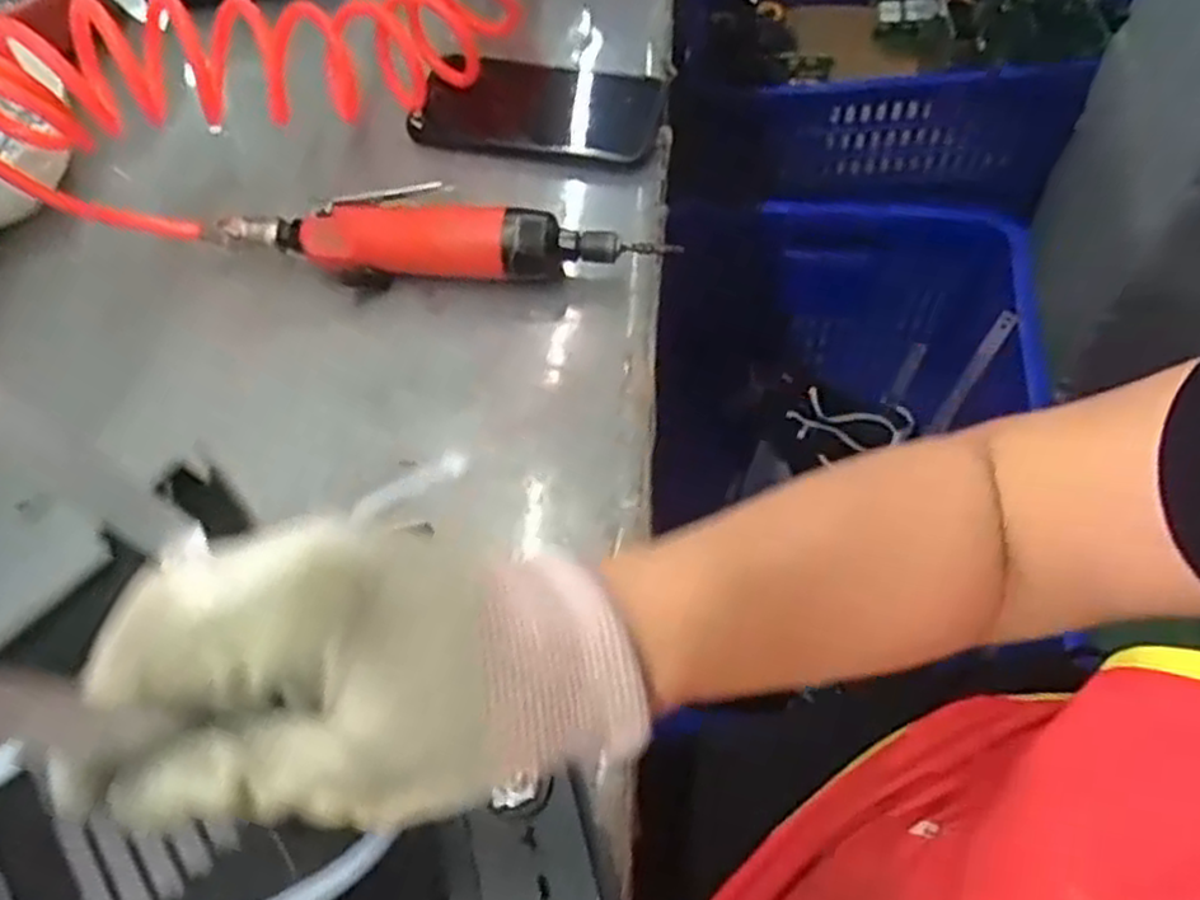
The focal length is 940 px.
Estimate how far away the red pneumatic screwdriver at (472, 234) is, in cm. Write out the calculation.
Edge pixels: (206, 237), (613, 231)
Actual size across the line of sight ≈ 23.5 cm
Apparent size = √((613 - 206)² + (237 - 231)²) = 407 px
Distance from the camera = focal length · actual size / apparent size = 940 · 23.5 / 407 = 54.3 cm
